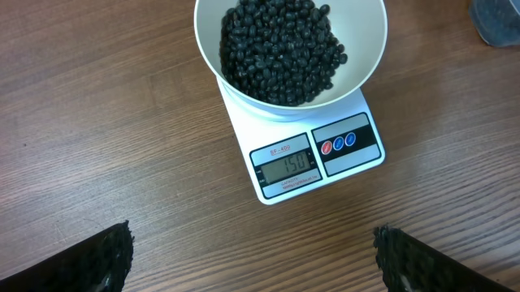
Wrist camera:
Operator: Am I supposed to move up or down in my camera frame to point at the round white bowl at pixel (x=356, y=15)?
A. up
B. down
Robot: A.
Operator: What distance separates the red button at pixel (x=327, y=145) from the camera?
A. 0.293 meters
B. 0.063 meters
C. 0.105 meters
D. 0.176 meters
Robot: A.
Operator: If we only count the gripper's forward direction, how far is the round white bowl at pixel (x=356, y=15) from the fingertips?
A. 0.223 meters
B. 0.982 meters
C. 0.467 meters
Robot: A.
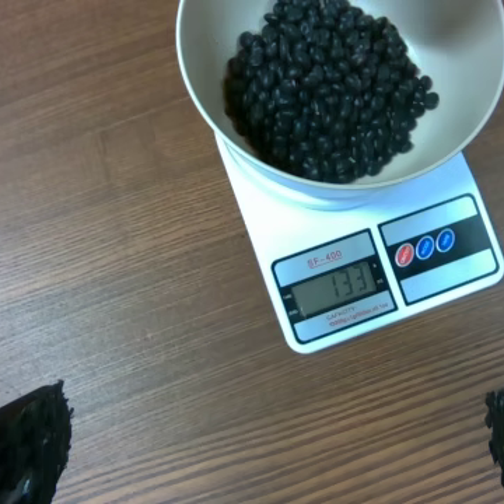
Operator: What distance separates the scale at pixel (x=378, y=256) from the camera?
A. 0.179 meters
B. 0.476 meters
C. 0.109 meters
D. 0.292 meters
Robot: D.
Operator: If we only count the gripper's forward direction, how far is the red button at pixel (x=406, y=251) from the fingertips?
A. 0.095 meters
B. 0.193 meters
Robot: B.
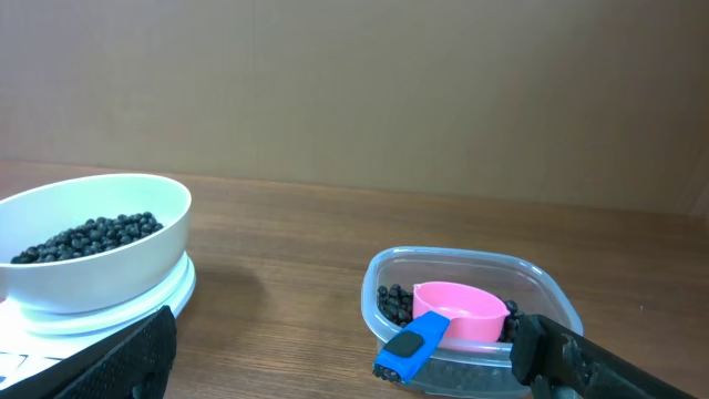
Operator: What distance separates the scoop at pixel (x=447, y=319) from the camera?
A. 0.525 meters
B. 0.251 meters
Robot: B.
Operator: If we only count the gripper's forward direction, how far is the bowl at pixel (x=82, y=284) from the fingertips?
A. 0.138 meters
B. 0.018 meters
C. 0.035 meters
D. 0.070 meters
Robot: A.
